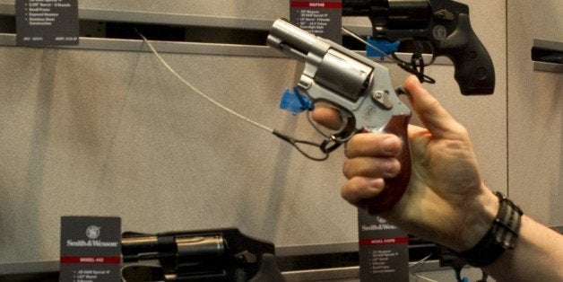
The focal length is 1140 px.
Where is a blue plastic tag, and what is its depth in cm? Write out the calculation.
Pixel: (295, 101)
Opposite edges: (281, 98), (314, 106)
Size in pixels = √((314 − 281)² + (106 − 98)²) = 34 px
Actual size ≈ 2.7 cm
Distance = focal length × actual size / size in pixels = 1140 × 2.7 / 34 = 90.5 cm
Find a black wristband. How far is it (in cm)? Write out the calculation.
Pixel: (496, 235)
Opposite edges: (473, 266), (517, 207)
Size in pixels = √((517 − 473)² + (266 − 207)²) = 74 px
Actual size ≈ 6.0 cm
Distance = focal length × actual size / size in pixels = 1140 × 6.0 / 74 = 92.4 cm
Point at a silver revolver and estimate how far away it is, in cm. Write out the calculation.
Pixel: (350, 96)
Opposite edges: (283, 19), (409, 179)
Size in pixels = √((409 − 283)² + (179 − 19)²) = 204 px
Actual size ≈ 15.2 cm
Distance = focal length × actual size / size in pixels = 1140 × 15.2 / 204 = 84.9 cm
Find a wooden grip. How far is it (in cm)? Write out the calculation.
Pixel: (404, 172)
Opposite edges: (384, 211), (407, 115)
Size in pixels = √((407 − 384)² + (211 − 115)²) = 99 px
Actual size ≈ 7.4 cm
Distance = focal length × actual size / size in pixels = 1140 × 7.4 / 99 = 85.2 cm
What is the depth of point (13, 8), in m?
0.90
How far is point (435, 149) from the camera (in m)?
0.91
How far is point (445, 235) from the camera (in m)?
0.93
